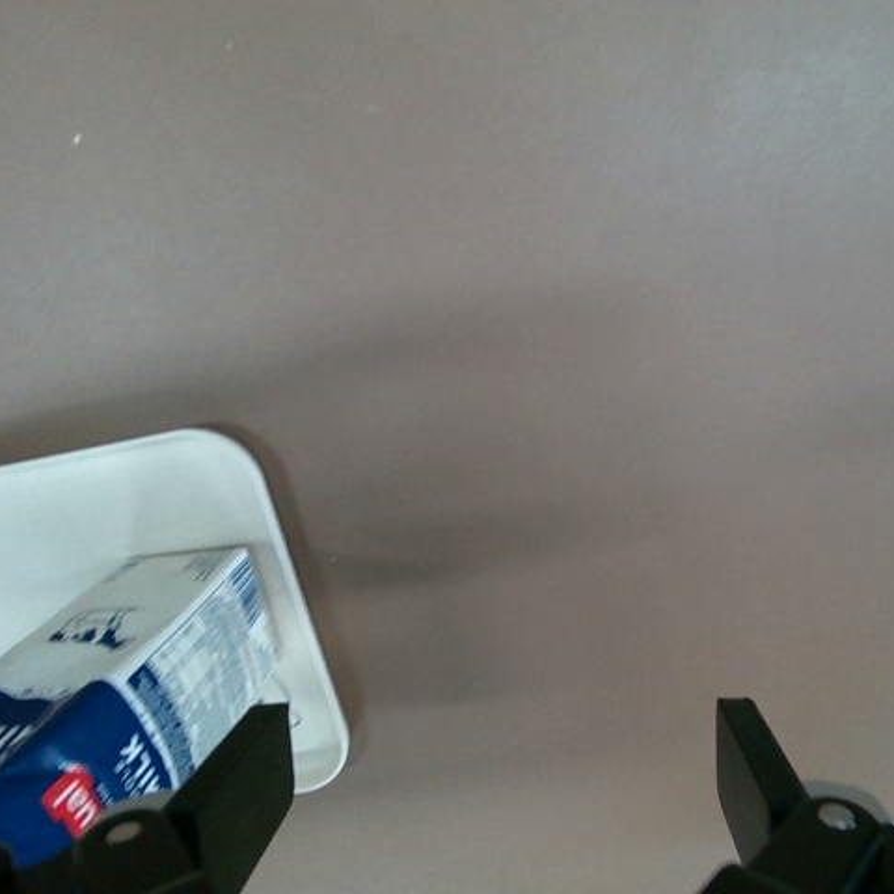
Prompt: Exercise: find the lateral displacement from the fingertips to the milk at (120, 691). A rough figure will do. Use a full sentence.
Response: The side-to-side move that centers the gripper on the milk at (120, 691) is 15 cm to the left.

Prompt: The milk at (120, 691): how far in front of the fingers, along the direction the hand points? A rough figure will do. Use a full sentence.
Response: Along the tool axis, the milk at (120, 691) sits beyond the tool tip by 11 cm.

